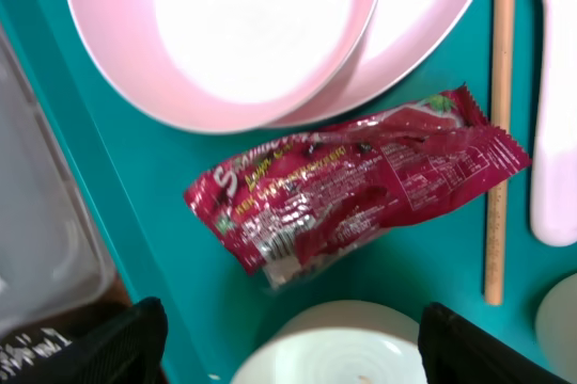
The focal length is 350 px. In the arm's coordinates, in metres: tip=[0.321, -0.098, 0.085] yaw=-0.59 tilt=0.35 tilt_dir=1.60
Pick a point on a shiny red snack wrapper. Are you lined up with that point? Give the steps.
Shiny red snack wrapper: pixel (303, 197)
Where the gripper would land: (323, 239)
Gap right in the picture ≈ -0.009 m
Gap up in the picture ≈ 0.019 m
Picture right, in the arm's axes = (cos(yaw), sin(yaw)) = (cos(-0.59), sin(-0.59)) = (0.831, -0.556)
Picture up, in the arm's axes = (-sin(yaw), cos(yaw)) = (0.556, 0.831)
Move = gap right × picture right + gap up × picture up = -0.009 × (0.831, -0.556) + 0.019 × (0.556, 0.831) = (0.003, 0.021) m
Goal = tip + move = (0.321, -0.098) + (0.003, 0.021) = (0.324, -0.077) m
Length of the move = √(0.003² + 0.021²) = 0.021 m
Lined up (within 0.02 m)? 0.021 ≥ 0.02, so no
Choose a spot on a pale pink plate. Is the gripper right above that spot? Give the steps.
Pale pink plate: pixel (125, 28)
Where the gripper would land: (323, 239)
Gap right in the picture ≈ -0.086 m
Gap up in the picture ≈ 0.093 m
Picture right, in the arm's axes = (cos(yaw), sin(yaw)) = (cos(-0.59), sin(-0.59)) = (0.831, -0.556)
Picture up, in the arm's axes = (-sin(yaw), cos(yaw)) = (0.556, 0.831)
Move = gap right × picture right + gap up × picture up = -0.086 × (0.831, -0.556) + 0.093 × (0.556, 0.831) = (-0.020, 0.125) m
Goal = tip + move = (0.321, -0.098) + (-0.020, 0.125) = (0.301, 0.027) m
Length of the move = √((-0.020)² + 0.125²) = 0.127 m
Lined up (within 0.02 m)? 0.127 ≥ 0.02, so no
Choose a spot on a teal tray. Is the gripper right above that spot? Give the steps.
Teal tray: pixel (137, 160)
Where the gripper would land: (323, 239)
Gap right in the picture ≈ -0.108 m
Gap up in the picture ≈ 0.032 m
Picture right, in the arm's axes = (cos(yaw), sin(yaw)) = (cos(-0.59), sin(-0.59)) = (0.831, -0.556)
Picture up, in the arm's axes = (-sin(yaw), cos(yaw)) = (0.556, 0.831)
Move = gap right × picture right + gap up × picture up = -0.108 × (0.831, -0.556) + 0.032 × (0.556, 0.831) = (-0.072, 0.087) m
Goal = tip + move = (0.321, -0.098) + (-0.072, 0.087) = (0.249, -0.011) m
Length of the move = √((-0.072)² + 0.087²) = 0.113 m
Lined up (within 0.02 m)? 0.113 ≥ 0.02, so no
